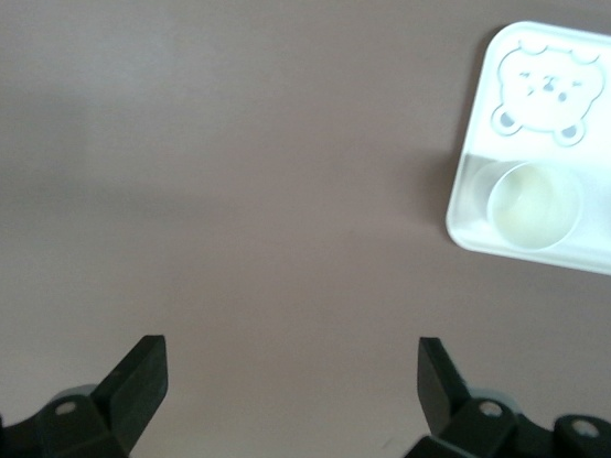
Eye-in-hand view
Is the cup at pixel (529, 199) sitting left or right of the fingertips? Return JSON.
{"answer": "right"}
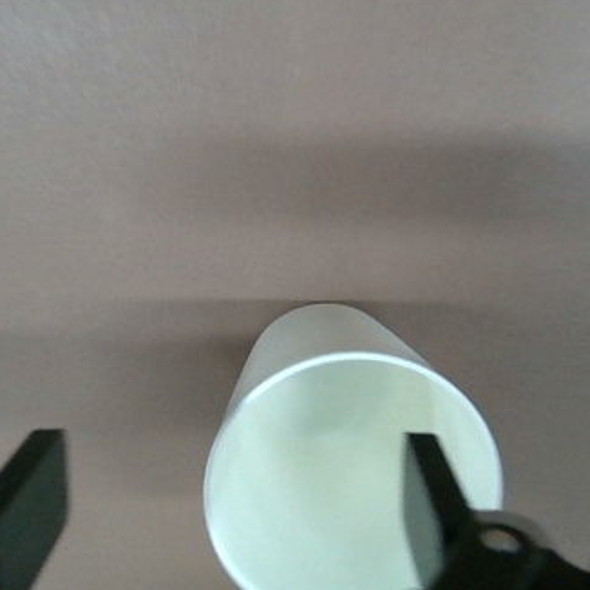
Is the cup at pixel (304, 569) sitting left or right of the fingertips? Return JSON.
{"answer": "right"}
